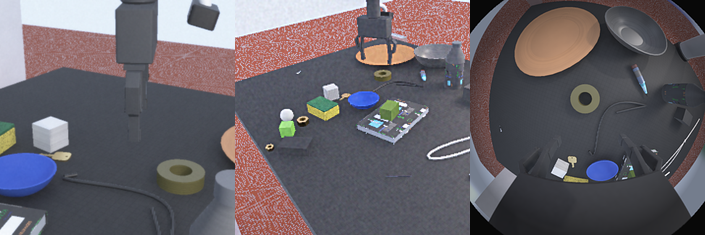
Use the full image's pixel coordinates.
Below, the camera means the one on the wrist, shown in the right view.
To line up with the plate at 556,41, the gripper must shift left.
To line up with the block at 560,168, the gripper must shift left.
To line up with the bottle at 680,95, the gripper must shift right.
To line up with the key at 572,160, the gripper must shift left.
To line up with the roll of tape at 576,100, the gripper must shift left.
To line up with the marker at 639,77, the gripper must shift right.
